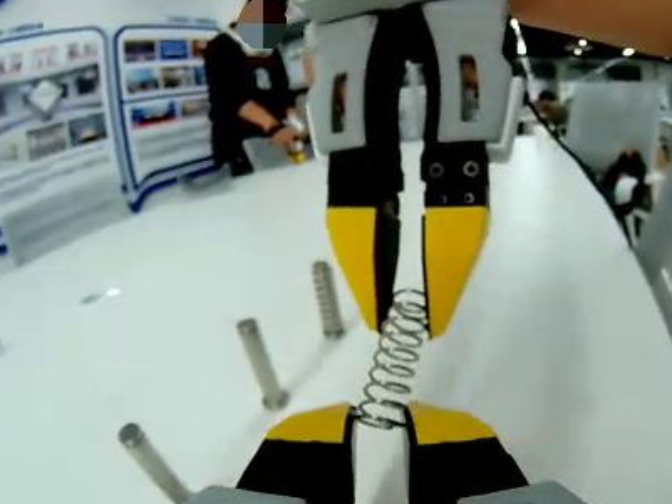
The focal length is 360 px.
(1) Point (200, 151) and point (359, 335): which one is nearer to the camera?
Solution: Point (359, 335)
(2) Depth estimate for point (470, 293), please. I need it in centimetres.
Solution: Approximately 27.5cm
(3) Point (352, 260) — depth in centimetres?
Solution: Approximately 12.7cm
(4) What's the z-distance of point (646, 136) from the camera in centimetres?
Solution: Approximately 86.3cm
(5) Please tell me the depth of point (614, 183) as seen from the camera. I need it in centimetres.
Solution: Approximately 78.5cm
